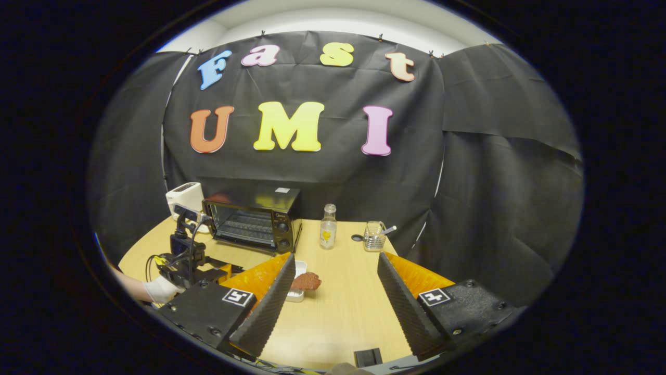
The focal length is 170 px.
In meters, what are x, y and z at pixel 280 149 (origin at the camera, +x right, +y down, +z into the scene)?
(-0.280, -0.247, 0.809)

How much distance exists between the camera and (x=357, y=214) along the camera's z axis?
37.03 inches

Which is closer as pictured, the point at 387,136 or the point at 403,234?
the point at 387,136

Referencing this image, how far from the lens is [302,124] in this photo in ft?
2.574

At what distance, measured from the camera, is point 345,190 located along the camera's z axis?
2.933 feet

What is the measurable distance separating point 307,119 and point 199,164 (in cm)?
71.2

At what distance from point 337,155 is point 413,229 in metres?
0.736

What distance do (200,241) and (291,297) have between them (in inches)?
18.56

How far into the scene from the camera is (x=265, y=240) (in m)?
0.543

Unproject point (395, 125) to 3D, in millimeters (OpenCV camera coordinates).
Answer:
(335, -410, 810)

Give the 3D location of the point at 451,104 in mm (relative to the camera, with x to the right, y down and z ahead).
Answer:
(723, -608, 706)

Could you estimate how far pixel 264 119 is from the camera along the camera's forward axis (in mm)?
752

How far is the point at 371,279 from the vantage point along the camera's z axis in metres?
0.445

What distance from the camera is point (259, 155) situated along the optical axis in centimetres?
80.5

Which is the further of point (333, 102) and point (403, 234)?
point (403, 234)

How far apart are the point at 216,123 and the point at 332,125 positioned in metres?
0.665

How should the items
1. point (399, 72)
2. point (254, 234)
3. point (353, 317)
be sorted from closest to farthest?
point (353, 317)
point (254, 234)
point (399, 72)

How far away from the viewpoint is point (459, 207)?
728mm

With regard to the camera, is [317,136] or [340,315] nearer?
[340,315]

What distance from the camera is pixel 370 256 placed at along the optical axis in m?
0.568

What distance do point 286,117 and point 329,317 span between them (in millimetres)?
938

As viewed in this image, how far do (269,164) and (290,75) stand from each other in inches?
23.03

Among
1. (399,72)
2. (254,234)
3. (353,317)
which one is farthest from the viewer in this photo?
(399,72)
